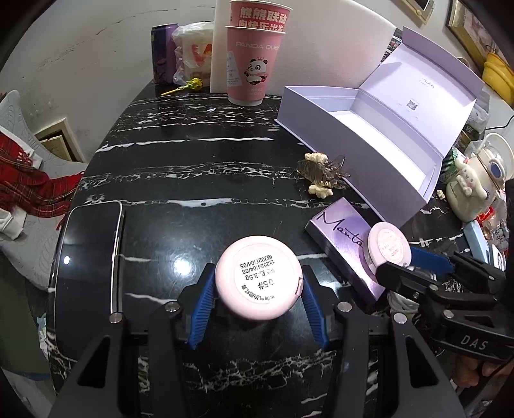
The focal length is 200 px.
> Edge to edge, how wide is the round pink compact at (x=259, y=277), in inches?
1.9 inches
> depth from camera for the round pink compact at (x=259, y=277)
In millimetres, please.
101 millimetres
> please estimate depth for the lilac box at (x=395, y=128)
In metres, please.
0.287 metres
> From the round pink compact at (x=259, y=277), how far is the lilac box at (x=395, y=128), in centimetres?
38.9 centimetres
